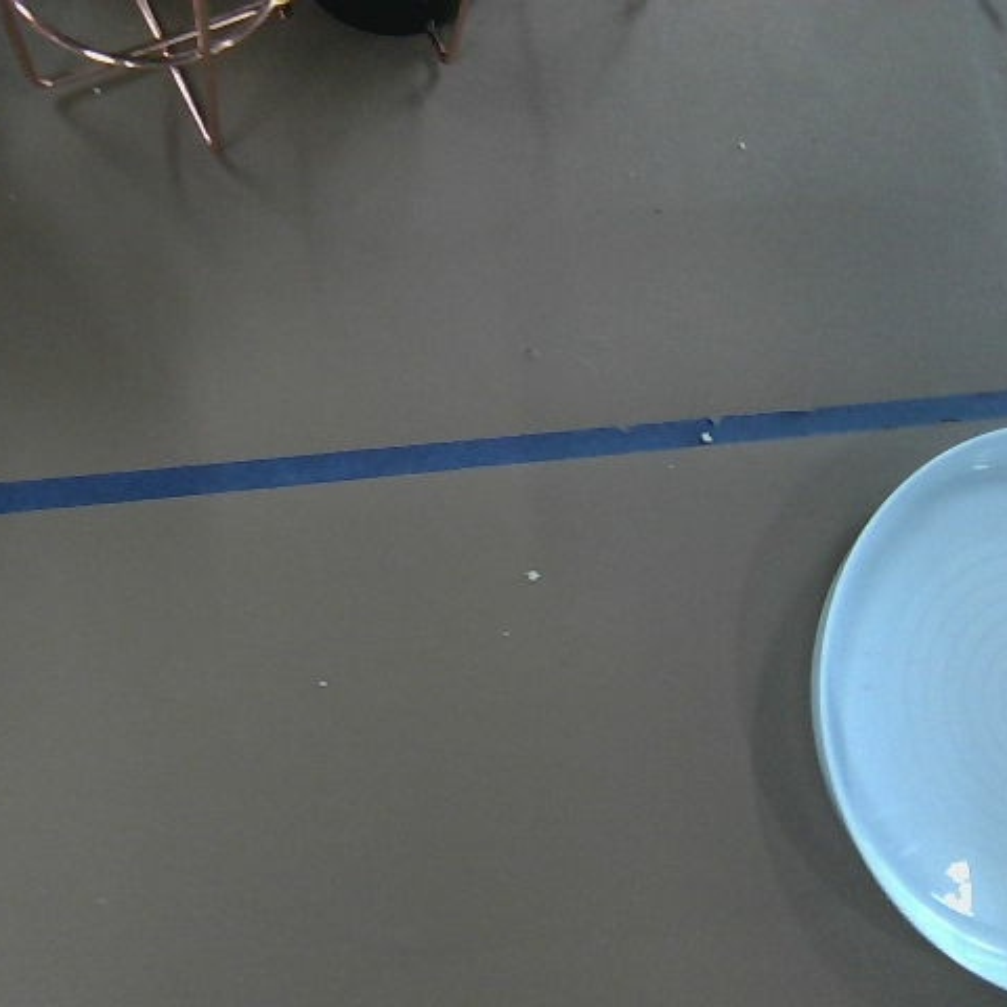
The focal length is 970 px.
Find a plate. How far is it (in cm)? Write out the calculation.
Pixel: (930, 682)
Opposite edges: (930, 462), (930, 940)
Size in the image = 940 - 462 = 478 px
Real size ≈ 15.6 cm
Distance from the camera = focal length · real size / size in the image = 970 · 15.6 / 478 = 31.7 cm
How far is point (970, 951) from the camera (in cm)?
31.4
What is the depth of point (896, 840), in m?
0.319
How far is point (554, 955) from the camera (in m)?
0.301
